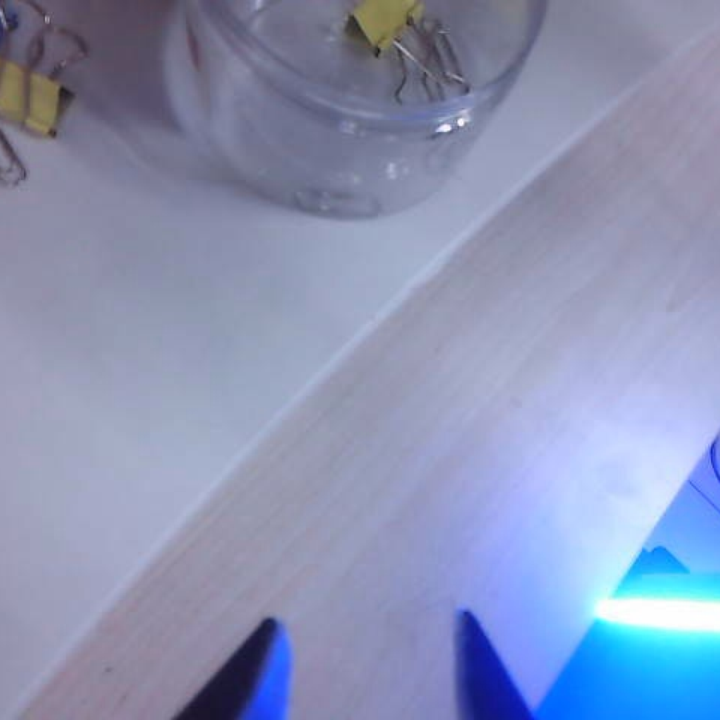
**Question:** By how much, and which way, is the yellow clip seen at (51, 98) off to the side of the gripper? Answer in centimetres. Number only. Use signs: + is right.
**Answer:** -10.8

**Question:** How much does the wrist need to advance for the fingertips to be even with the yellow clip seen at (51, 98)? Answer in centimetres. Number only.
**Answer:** 15.1

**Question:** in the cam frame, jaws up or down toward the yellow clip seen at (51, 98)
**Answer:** up

